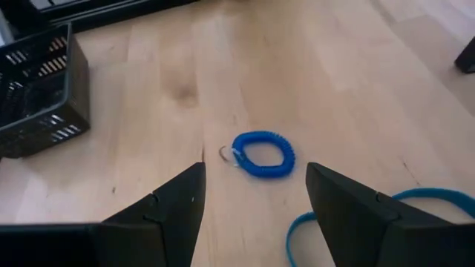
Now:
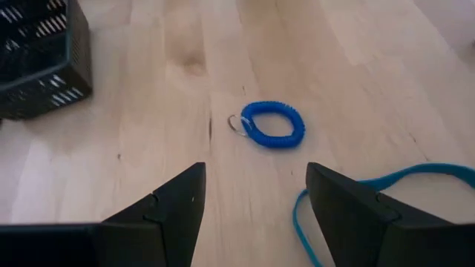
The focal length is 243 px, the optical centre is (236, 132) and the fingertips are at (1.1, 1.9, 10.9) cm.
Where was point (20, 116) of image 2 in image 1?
[19, 154]
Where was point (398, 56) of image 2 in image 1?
[382, 83]
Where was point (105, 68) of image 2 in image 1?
[102, 103]
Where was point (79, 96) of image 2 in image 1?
[76, 131]
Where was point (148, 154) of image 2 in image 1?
[143, 187]
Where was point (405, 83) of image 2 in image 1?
[391, 109]
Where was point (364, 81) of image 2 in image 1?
[351, 108]
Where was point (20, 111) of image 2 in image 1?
[19, 149]
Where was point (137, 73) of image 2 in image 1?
[133, 107]
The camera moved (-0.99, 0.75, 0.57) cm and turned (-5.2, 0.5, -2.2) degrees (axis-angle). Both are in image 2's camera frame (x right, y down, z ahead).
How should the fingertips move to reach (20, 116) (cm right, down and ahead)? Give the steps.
Match in image 1: (19, 154)
Lens distortion: small
With the camera's turn undone = (19, 154) rotated by (5.2, -0.5, 2.2) degrees = (15, 124)
Parallax in y = 124 - 116 = 8 px, too small to triangulate
Estimated depth: about 24.3 cm
Right of the camera: about -21.8 cm
Down from the camera: about -1.6 cm
From the fingertips = (right, down, depth) - fingertips = (-21.8, -1.6, 24.3) - (1.1, 1.9, 10.9) = (-22.9, -3.5, 13.4) cm
Between the fingers? no
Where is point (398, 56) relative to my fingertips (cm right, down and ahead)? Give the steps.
Match in image 1: (382, 83)
Lens distortion: small
With the camera's turn undone = (382, 83) rotated by (5.2, -0.5, 2.2) degrees = (384, 66)
Parallax in x = 384 - 398 = -14 px
Pixels from centre = 384 - 236 = 148 px
Depth = (focal length * move right - pixels from centre * move ahead) / parallax = (243 * (-0.99) - 148 * 0.57) / (-14) = (-240.57 - 84.36) / (-14) = -324.93 / (-14) = 23.2 cm
Right of the camera: about 15.8 cm
Down from the camera: about -7.3 cm
From the fingertips = (right, down, depth) - fingertips = (15.8, -7.3, 23.2) - (1.1, 1.9, 10.9) = (14.7, -9.2, 12.3) cm
Between the fingers? no
